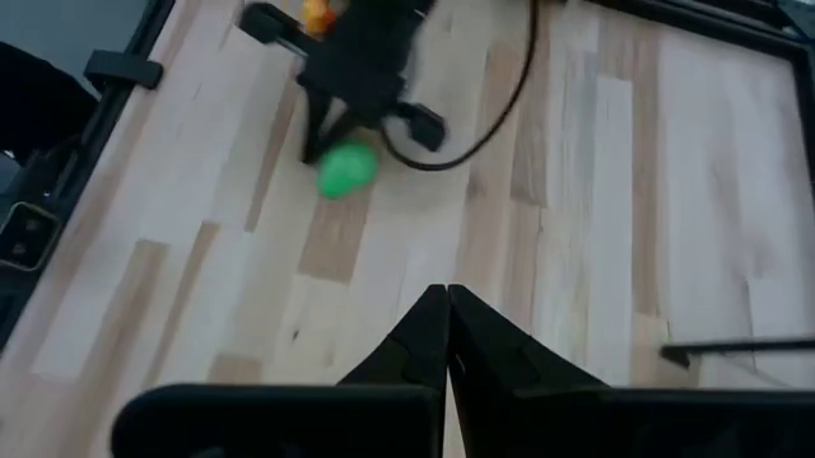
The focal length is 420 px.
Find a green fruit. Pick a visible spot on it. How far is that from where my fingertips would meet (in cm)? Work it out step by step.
Where the fingertips would meet: pixel (448, 301), depth ≈ 10.9 cm
Green fruit: pixel (349, 160), depth ≈ 36.4 cm
Forward = object depth − fingertip depth = 36.4 − 10.9 = 25.5 cm
Right of the fingertips ≈ -6.2 cm
Down from the fingertips ≈ -8.0 cm
Straight-line distance = √(forward² + right² + down²) = √(25.5² + (-6.2)² + (-8.0)²) = 27.4 cm
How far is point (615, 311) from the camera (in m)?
0.388
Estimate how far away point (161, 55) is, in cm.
38.7
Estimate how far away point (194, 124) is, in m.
0.372
